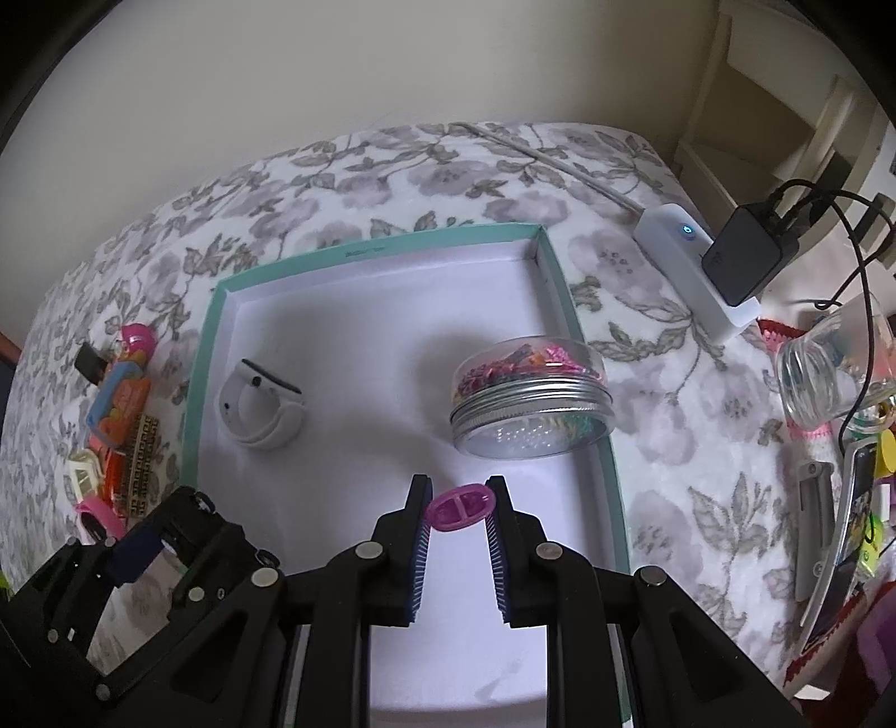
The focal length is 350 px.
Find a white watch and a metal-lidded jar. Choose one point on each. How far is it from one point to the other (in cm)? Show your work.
White watch: pixel (275, 433), depth: about 16.4 cm
Metal-lidded jar: pixel (527, 397), depth: about 11.7 cm
Offset across the image: about 12.1 cm
Depth offset = 16.4 - 11.7 = 4.7 cm
Straight-line distance = sqrt(offset across the image^2 + depth offset^2) = sqrt(12.1^2 + 4.7^2) = 13.0 cm
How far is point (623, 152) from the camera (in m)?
0.278
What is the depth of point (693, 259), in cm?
18.6
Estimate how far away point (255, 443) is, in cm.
16.3
